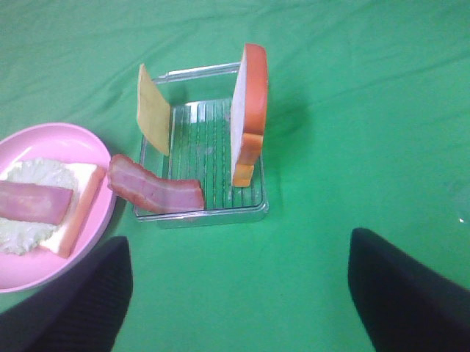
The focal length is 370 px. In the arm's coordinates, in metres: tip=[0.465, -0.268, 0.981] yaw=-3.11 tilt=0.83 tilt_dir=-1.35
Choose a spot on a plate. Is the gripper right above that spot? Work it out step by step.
Plate: pixel (64, 142)
Where the gripper would land: (281, 309)
Offset right in the picture ≈ -0.267 m
Offset up in the picture ≈ 0.205 m
Picture right, in the arm's axes = (cos(yaw), sin(yaw)) = (cos(-3.11), sin(-3.11)) = (-1.000, -0.032)
Picture up, in the arm's axes = (-sin(yaw), cos(yaw)) = (0.032, -1.000)
Move = offset right × picture right + offset up × picture up = -0.267 × (-1.000, -0.032) + 0.205 × (0.032, -1.000) = (0.274, -0.196) m
Goal = tip + move = (0.465, -0.268) + (0.274, -0.196) = (0.739, -0.464) m
Length of the move = √(0.274² + (-0.196)²) = 0.337 m
Lined up (within 0.02 m)? 0.337 ≥ 0.02, so no
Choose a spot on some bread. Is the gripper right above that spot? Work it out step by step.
Bread: pixel (248, 108)
Where the gripper would land: (281, 309)
Offset right in the picture ≈ -0.013 m
Offset up in the picture ≈ 0.153 m
Picture right, in the arm's axes = (cos(yaw), sin(yaw)) = (cos(-3.11), sin(-3.11)) = (-1.000, -0.032)
Picture up, in the arm's axes = (-sin(yaw), cos(yaw)) = (0.032, -1.000)
Move = offset right × picture right + offset up × picture up = -0.013 × (-1.000, -0.032) + 0.153 × (0.032, -1.000) = (0.018, -0.153) m
Goal = tip + move = (0.465, -0.268) + (0.018, -0.153) = (0.483, -0.421) m
Length of the move = √(0.018² + (-0.153)²) = 0.154 m
Lined up (within 0.02 m)? 0.154 ≥ 0.02, so no
